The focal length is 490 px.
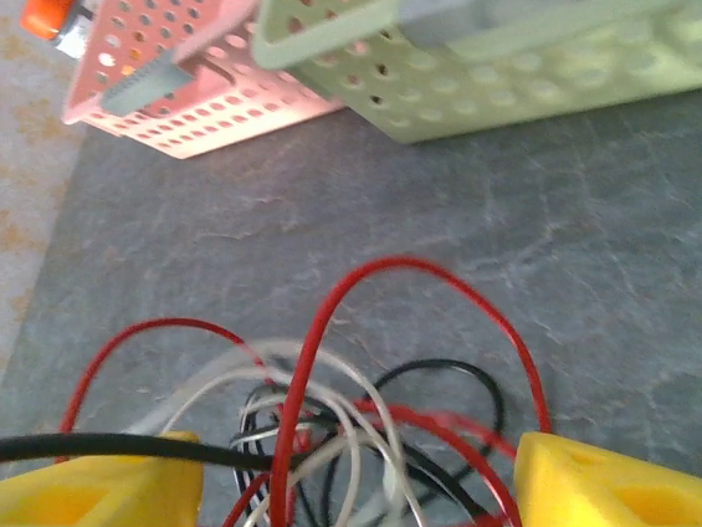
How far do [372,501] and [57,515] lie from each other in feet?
0.434

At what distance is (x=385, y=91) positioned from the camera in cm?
17.9

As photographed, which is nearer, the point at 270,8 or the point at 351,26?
the point at 351,26

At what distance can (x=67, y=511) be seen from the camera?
7.2cm

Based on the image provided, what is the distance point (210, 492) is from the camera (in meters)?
0.246

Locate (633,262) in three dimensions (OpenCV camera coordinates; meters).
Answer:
(0.089, 0.000, 0.151)

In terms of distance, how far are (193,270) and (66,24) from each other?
22.1cm

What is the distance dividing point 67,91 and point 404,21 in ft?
2.064

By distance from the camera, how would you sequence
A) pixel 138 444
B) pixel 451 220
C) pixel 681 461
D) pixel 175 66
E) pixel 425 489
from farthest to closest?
pixel 175 66 > pixel 451 220 > pixel 425 489 > pixel 681 461 > pixel 138 444

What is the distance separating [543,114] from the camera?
0.179 meters

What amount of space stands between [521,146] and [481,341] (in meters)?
0.078

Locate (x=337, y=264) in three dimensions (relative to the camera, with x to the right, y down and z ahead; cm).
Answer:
(-0.7, 0.0, 23.5)

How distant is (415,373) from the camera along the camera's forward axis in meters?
0.190

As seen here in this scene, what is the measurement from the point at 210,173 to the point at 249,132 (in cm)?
5.2

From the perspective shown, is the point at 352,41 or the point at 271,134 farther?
the point at 271,134

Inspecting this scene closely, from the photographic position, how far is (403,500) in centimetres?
16.5

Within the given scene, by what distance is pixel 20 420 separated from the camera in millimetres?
438

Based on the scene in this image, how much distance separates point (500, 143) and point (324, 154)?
103 mm

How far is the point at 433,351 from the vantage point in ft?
0.616

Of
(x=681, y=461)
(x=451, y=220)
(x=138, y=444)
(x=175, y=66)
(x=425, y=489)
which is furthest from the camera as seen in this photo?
(x=175, y=66)

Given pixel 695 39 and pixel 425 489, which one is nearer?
pixel 695 39

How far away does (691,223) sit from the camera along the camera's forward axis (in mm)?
143

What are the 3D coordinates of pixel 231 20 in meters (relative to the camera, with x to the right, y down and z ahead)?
(-0.047, -0.096, 0.193)
